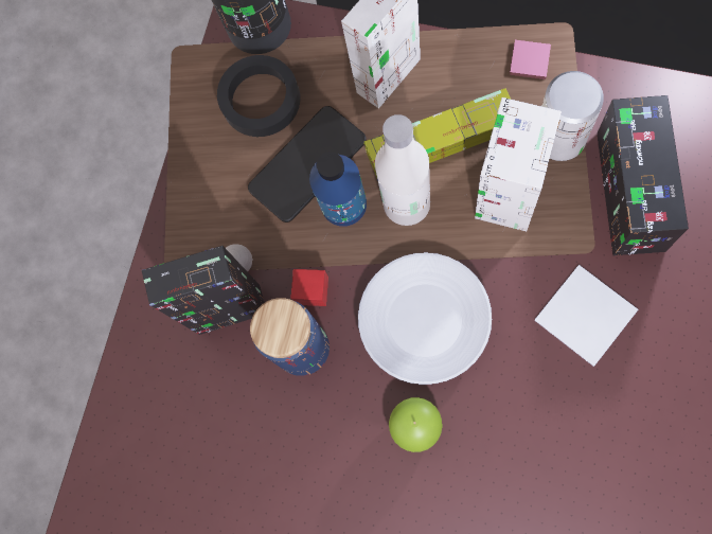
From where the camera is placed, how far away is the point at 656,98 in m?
0.946

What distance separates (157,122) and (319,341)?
138.5 cm

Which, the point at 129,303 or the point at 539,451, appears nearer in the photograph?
the point at 539,451

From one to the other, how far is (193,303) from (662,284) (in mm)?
556

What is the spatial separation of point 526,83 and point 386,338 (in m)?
0.383

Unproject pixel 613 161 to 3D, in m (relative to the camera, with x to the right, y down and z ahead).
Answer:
(0.305, -0.125, 0.964)

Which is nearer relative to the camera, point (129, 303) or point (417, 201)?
point (417, 201)

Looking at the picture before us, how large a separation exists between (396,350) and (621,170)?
1.105 ft

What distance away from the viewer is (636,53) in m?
1.574

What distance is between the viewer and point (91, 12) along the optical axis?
2.247 m

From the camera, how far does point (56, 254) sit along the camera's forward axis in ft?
6.836

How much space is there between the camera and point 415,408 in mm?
931

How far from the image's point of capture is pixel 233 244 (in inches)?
41.61

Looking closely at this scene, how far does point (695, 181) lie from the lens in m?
1.018

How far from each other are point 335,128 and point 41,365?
1.258m

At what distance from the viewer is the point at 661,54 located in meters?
1.555

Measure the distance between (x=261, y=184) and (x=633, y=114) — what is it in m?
0.464

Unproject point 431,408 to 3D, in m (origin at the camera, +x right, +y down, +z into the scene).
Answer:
(0.086, 0.161, 0.937)

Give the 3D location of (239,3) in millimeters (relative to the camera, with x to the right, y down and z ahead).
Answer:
(-139, -317, 1003)

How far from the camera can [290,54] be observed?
1116 millimetres
